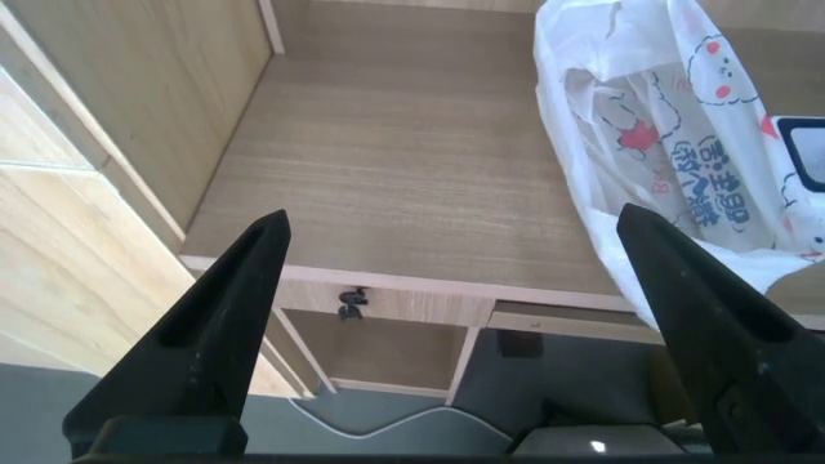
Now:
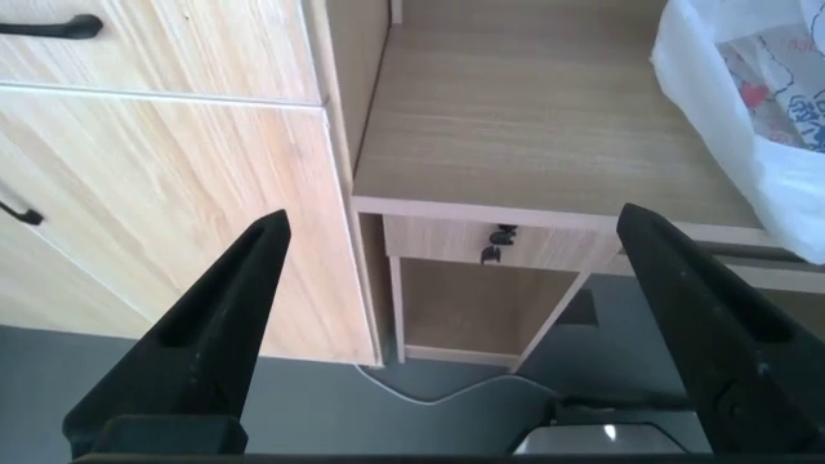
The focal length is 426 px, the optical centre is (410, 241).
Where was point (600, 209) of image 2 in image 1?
[449, 273]
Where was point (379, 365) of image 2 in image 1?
[309, 396]
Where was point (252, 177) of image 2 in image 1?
[68, 234]
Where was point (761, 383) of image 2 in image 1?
on the gripper
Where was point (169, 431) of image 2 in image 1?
on the gripper
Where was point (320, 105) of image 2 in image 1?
[93, 169]
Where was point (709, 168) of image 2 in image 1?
[582, 221]
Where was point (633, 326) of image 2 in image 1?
[580, 356]
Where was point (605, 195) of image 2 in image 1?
[459, 256]
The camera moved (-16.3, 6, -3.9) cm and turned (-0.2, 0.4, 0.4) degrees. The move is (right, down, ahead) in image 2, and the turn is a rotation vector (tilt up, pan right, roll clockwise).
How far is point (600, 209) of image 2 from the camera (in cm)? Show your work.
In image 1: (449, 273)
Lens distortion: small
Corrected for the turn = (449, 273) rotated by (0.2, -0.4, -0.4) degrees = (446, 271)
Parallax in x = 446 - 600 = -154 px
Pixels from centre = 446 - 410 = 36 px
Depth = (focal length · move right - pixels from centre · move ahead) / parallax = (426 · (-16.3) - 36 · (-3.9)) / (-154) = (-6943.8 - (-140.4)) / (-154) = -6803.4 / (-154) = 44.2 cm
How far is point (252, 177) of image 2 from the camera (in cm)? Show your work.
In image 1: (68, 234)
Lens distortion: small
Corrected for the turn = (68, 234) rotated by (0.2, -0.4, -0.4) degrees = (63, 235)
Parallax in x = 63 - 252 = -189 px
Pixels from centre = 63 - 410 = -347 px
Depth = (focal length · move right - pixels from centre · move ahead) / parallax = (426 · (-16.3) - (-347) · (-3.9)) / (-189) = (-6943.8 - 1353.3) / (-189) = -8297.1 / (-189) = 43.9 cm
